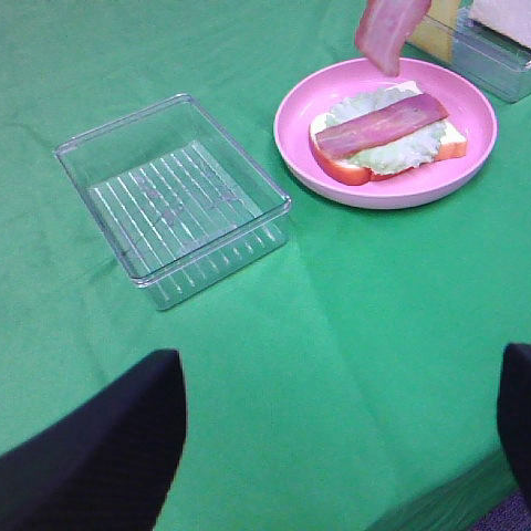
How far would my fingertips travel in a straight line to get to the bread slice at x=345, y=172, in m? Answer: The bread slice at x=345, y=172 is 0.388 m away.
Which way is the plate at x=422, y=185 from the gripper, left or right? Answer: That's right.
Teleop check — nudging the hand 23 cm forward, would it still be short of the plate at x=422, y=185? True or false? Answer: True.
